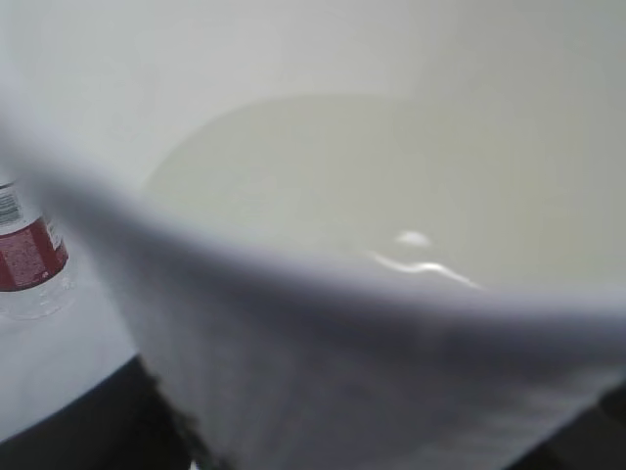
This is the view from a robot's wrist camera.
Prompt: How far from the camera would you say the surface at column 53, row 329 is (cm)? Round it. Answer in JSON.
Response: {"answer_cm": 34}

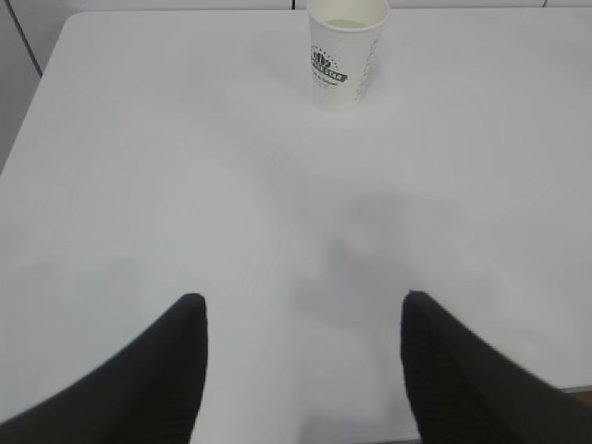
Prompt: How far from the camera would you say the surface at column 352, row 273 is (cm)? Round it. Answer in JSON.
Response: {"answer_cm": 34}

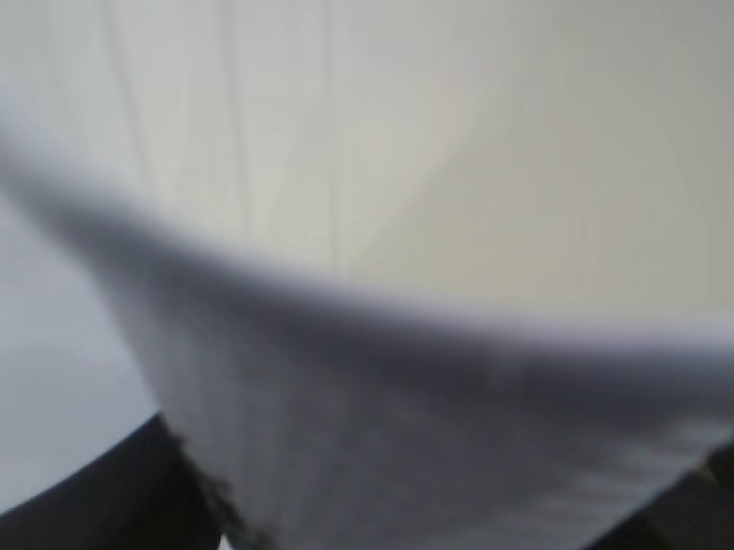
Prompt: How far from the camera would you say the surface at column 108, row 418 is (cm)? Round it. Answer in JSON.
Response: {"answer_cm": 34}

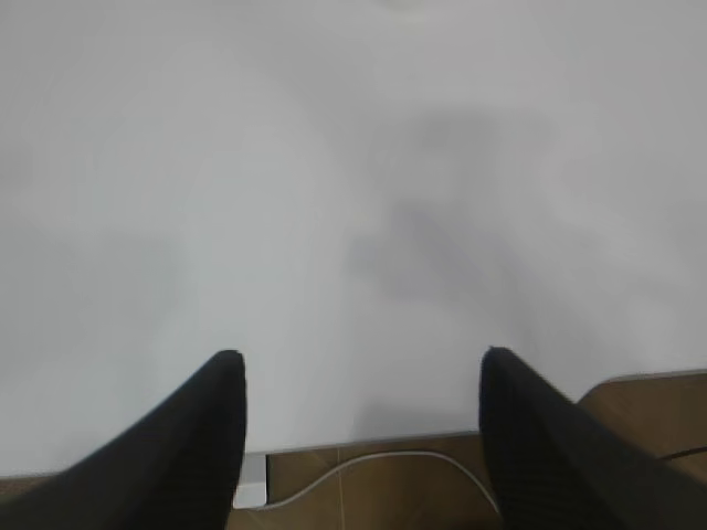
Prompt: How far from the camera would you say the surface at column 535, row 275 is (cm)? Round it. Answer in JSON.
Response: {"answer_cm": 38}

